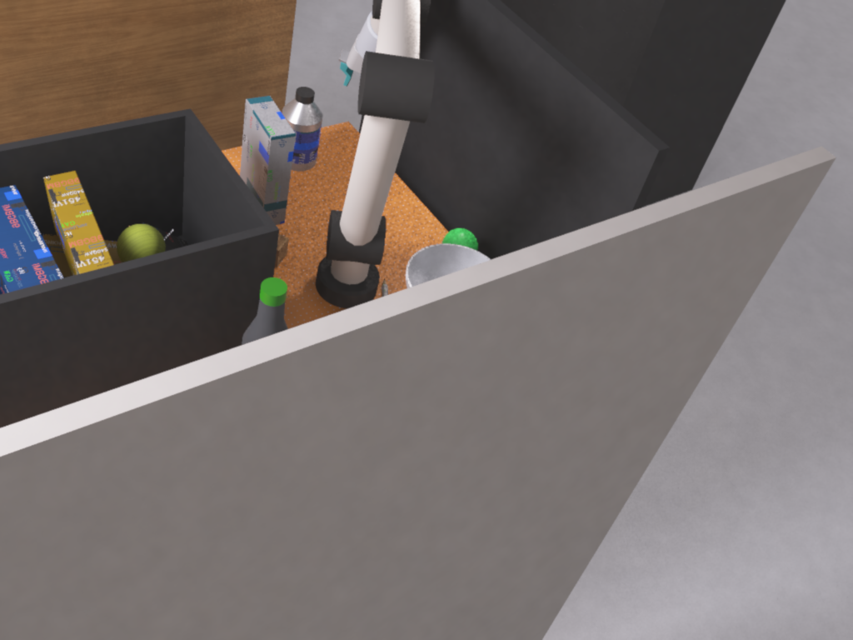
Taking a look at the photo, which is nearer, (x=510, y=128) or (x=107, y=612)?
(x=107, y=612)

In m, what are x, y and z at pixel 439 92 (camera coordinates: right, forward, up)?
(0.021, 1.586, 0.363)

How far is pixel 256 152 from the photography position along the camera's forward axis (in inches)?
58.35

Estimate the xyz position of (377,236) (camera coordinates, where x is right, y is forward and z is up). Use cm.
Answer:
(-6.8, 138.3, 11.6)

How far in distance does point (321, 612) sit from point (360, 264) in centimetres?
52.3

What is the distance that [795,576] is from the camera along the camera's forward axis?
2.302 m

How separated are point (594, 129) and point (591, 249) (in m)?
0.523

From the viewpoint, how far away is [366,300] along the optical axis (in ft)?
4.770

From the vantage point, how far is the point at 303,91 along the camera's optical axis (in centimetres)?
157.9

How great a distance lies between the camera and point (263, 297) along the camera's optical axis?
3.714 feet

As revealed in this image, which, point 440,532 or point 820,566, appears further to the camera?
point 820,566

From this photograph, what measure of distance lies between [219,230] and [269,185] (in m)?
0.158

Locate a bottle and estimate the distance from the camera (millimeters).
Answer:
[304, 127], 1589 millimeters

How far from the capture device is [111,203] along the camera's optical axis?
4.499 feet

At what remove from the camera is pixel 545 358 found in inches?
37.39

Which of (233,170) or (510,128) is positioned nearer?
(233,170)

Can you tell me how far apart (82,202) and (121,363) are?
0.205m

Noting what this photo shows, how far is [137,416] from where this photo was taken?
645 millimetres
